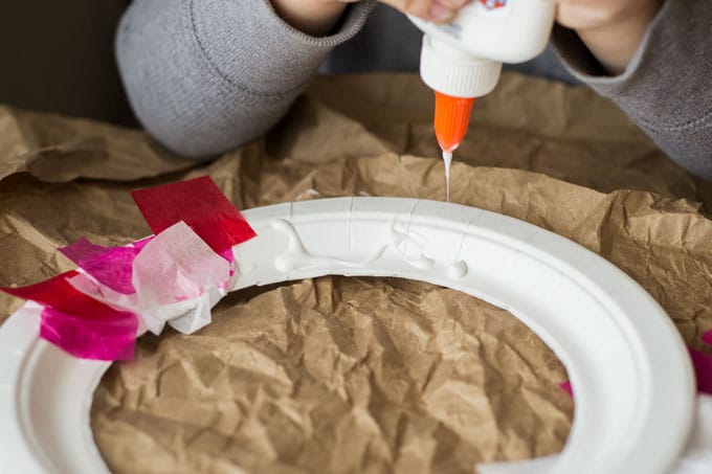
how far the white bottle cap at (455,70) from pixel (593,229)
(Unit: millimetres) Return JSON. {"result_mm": 88}
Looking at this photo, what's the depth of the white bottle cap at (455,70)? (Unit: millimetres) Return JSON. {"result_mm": 392}
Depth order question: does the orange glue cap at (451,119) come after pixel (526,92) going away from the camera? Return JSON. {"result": false}
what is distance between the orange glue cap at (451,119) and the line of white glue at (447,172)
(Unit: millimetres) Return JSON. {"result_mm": 41}
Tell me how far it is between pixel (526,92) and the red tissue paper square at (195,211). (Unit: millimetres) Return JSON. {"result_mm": 180}
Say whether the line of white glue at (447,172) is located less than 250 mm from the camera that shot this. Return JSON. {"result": false}
